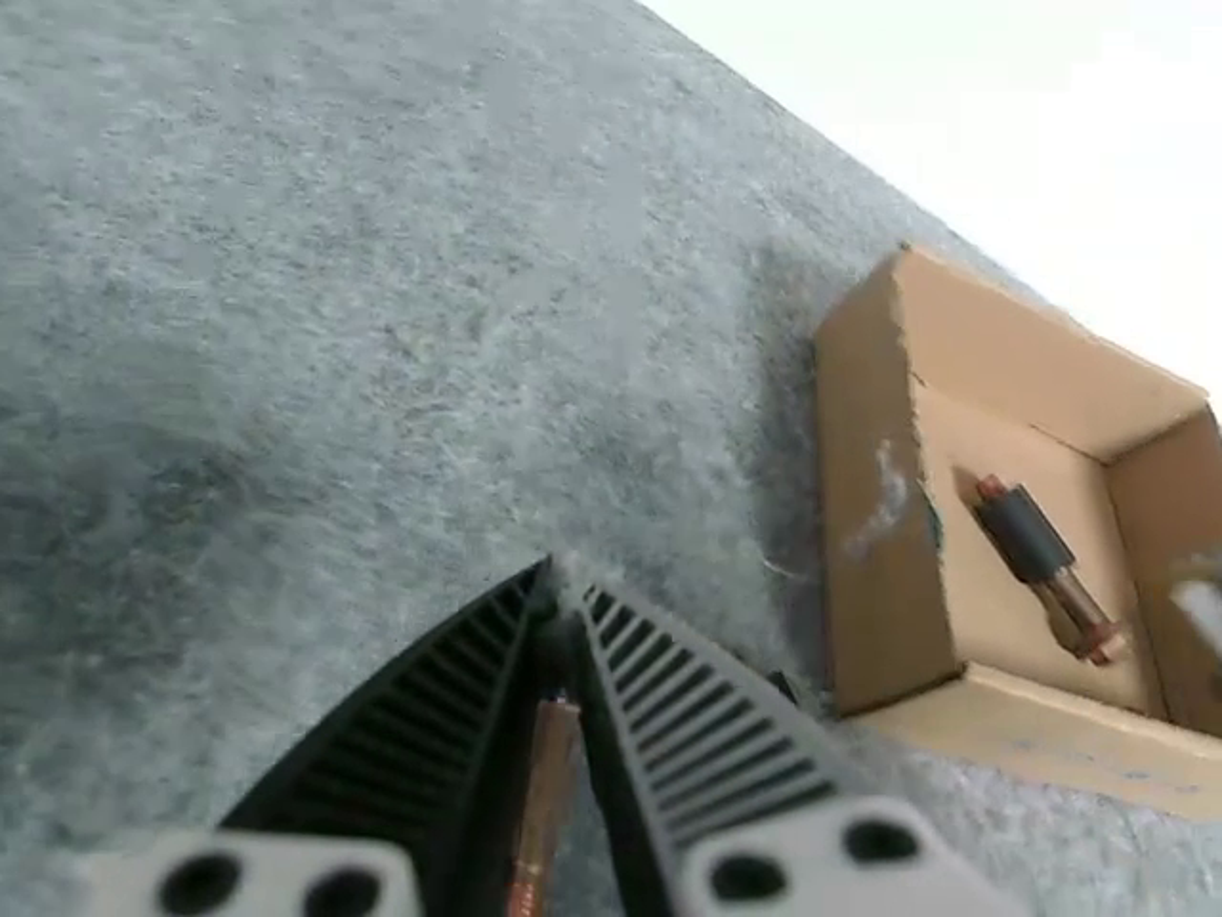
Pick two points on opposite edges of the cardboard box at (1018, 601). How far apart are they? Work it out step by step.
Physical size ≈ 15.7 cm
Edge pixels: (1018, 298), (1018, 772)
Size in the image = 772 - 298 = 474 px
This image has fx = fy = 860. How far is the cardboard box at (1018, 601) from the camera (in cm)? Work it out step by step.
Distance = focal length · physical size / size in the image = 860 · 15.7 / 474 = 28.5 cm
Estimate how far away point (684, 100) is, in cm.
37.0
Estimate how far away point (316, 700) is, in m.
0.189
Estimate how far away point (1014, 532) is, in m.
0.306
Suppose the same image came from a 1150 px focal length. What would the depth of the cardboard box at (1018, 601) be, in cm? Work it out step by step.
Distance = focal length · physical size / size in the image = 1150 · 15.7 / 474 = 38.1 cm
